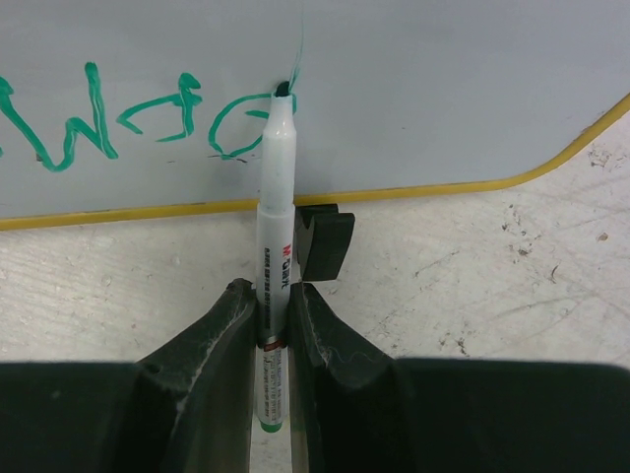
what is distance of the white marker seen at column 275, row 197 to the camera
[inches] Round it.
Somewhere near 4 inches.
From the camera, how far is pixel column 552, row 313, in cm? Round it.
Somewhere near 20 centimetres.
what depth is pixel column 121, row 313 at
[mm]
It's 152 millimetres away.
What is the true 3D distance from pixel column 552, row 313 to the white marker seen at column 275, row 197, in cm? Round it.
That's roughly 15 centimetres.
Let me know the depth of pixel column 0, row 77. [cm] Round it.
Roughly 8 centimetres from the viewpoint.
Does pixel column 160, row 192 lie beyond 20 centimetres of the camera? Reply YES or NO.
NO
